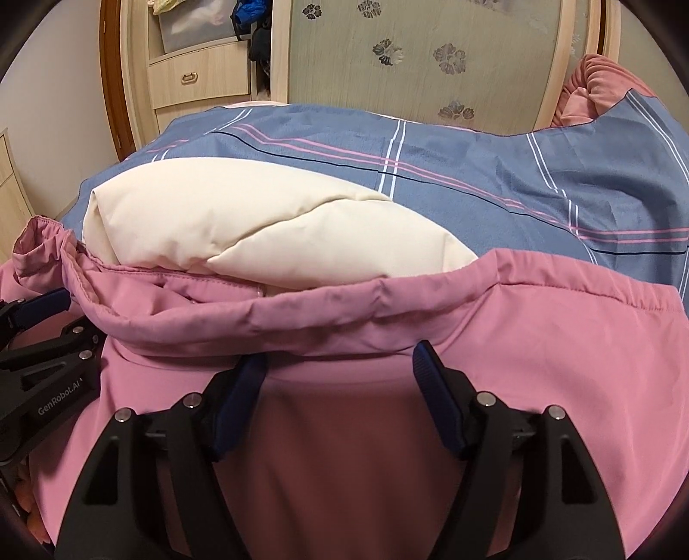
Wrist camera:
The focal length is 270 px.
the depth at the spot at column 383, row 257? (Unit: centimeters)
11.6

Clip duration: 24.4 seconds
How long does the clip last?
24.4 seconds

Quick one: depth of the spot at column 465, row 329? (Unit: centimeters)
12.9

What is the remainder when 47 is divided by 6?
5

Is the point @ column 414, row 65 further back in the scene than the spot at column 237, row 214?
yep

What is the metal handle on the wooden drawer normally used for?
Pulling the drawer open

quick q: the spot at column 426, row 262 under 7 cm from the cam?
nope

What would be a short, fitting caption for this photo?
Robot grippers holding pink fabric over a bed

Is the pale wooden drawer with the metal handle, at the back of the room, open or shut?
Shut

